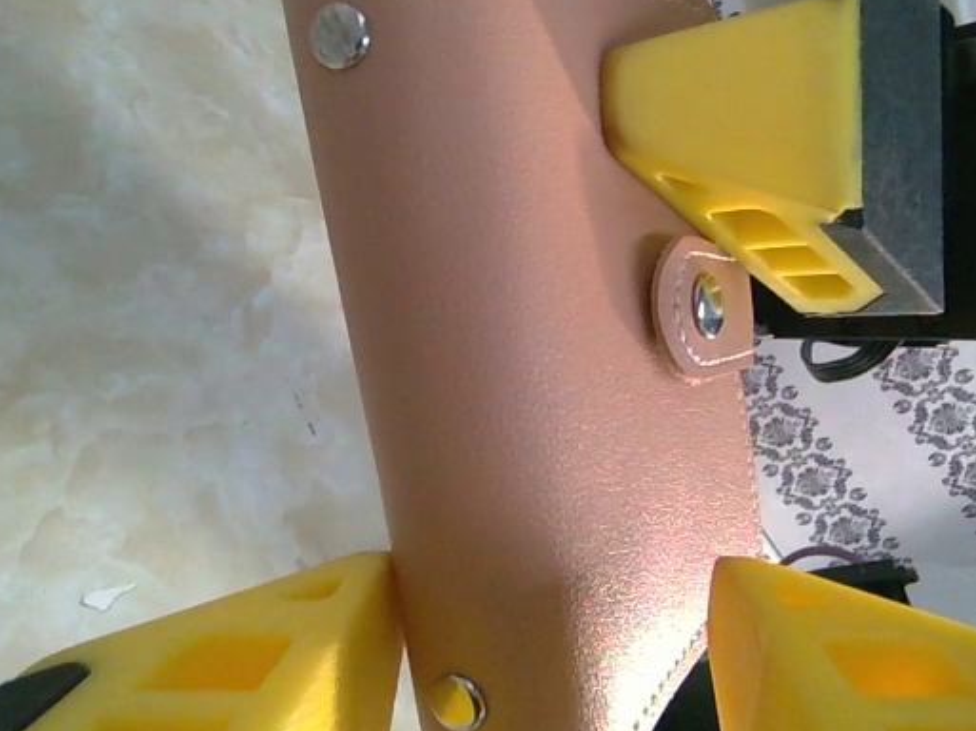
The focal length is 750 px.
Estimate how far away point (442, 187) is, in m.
0.082
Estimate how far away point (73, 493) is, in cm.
23.1
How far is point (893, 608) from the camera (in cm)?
7.5
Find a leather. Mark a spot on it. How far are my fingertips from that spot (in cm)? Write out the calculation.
Where the fingertips would meet: at (556, 591), depth ≈ 9.4 cm
Leather: at (701, 355), depth ≈ 11.3 cm
Forward = object depth − fingertip depth = 11.3 − 9.4 = 1.9 cm
Right of the fingertips ≈ 2.2 cm
Down from the fingertips ≈ -2.9 cm
Straight-line distance = √(forward² + right² + down²) = √(1.9² + 2.2² + (-2.9)²) = 4.1 cm
